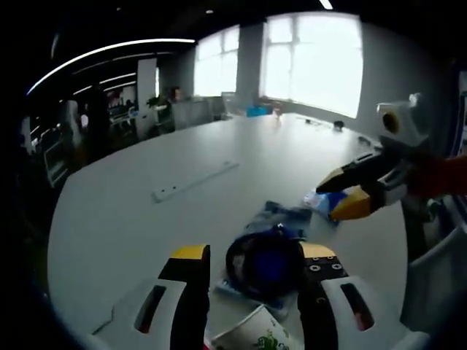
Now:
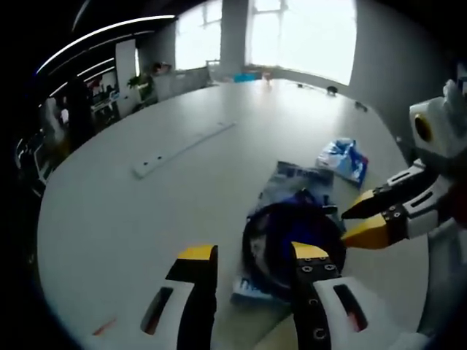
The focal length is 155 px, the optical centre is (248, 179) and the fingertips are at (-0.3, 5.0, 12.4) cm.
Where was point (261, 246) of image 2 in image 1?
[241, 261]
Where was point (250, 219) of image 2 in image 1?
[235, 241]
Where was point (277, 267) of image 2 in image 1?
[250, 277]
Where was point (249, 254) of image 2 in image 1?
[230, 266]
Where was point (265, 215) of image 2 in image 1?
[250, 240]
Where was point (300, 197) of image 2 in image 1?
[275, 230]
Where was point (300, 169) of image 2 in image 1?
[283, 208]
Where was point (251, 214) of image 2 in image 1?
[238, 237]
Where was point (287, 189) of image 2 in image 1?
[269, 223]
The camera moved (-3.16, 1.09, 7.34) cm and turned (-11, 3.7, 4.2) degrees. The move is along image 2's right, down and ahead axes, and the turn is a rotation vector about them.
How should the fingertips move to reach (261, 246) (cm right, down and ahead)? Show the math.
In image 1: (241, 261)
Lens distortion: small
With the camera's turn undone = (241, 261) rotated by (11, -3.7, -4.2) degrees = (236, 227)
Disparity in x = 236 - 261 = -25 px
Pixels from centre = 236 - 248 = -12 px
Depth = (focal length × move right - pixels from centre × move ahead) / disparity = (155 × (-3.16) - (-12) × 7.34) / (-25) = (-489.8 - (-88.08)) / (-25) = -401.72 / (-25) = 16.1 cm
Right of the camera ≈ 1.4 cm
Down from the camera ≈ 7.4 cm
Offset = (right, down, depth) - fingertips = (1.4, 7.4, 16.1) - (-0.3, 5.0, 12.4) = (1.7, 2.4, 3.7) cm
If I closed now, would that point be between the fingertips? no
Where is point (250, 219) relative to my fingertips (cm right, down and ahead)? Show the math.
In image 1: (235, 241)
Lens distortion: small
With the camera's turn undone = (235, 241) rotated by (11, -3.7, -4.2) degrees = (229, 210)
Disparity in x = 229 - 250 = -21 px
Pixels from centre = 229 - 248 = -19 px
Depth = (focal length × move right - pixels from centre × move ahead) / disparity = (155 × (-3.16) - (-19) × 7.34) / (-21) = (-489.8 - (-139.46)) / (-21) = -350.34 / (-21) = 16.7 cm
Right of the camera = (x - centre x) × depth / focal length = (250 - 248) × 16.7 / 155 = 0.2 cm
Down from the camera = (y - centre y) × depth / focal length = (219 - 179) × 16.7 / 155 = 4.3 cm
Offset = (right, down, depth) - fingertips = (0.2, 4.3, 16.7) - (-0.3, 5.0, 12.4) = (0.5, -0.7, 4.3) cm
If I closed now, would that point be between the fingertips? no
